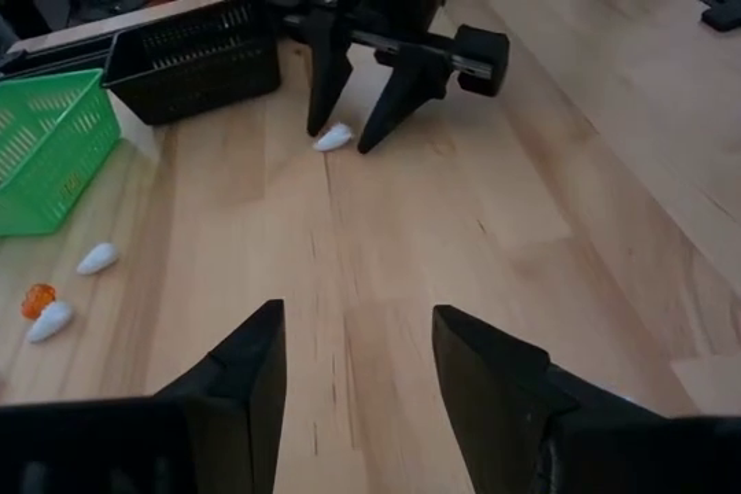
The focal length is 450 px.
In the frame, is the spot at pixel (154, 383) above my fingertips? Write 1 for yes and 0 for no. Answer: 0.
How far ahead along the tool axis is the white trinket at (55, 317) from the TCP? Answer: About 14.0 centimetres.
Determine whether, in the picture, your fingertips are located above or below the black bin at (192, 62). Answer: Below.
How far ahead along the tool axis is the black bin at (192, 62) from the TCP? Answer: About 29.3 centimetres.
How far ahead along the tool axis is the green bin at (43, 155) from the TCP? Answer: About 22.0 centimetres.
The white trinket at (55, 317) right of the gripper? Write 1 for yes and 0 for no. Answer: 0
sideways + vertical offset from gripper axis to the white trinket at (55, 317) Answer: 18.5 centimetres to the left, then 7.4 centimetres down.
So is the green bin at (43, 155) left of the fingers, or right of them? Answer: Left.
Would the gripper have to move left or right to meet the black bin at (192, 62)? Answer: Left.
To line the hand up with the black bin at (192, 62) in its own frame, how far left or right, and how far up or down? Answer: 13.3 centimetres to the left, then 7.7 centimetres up.
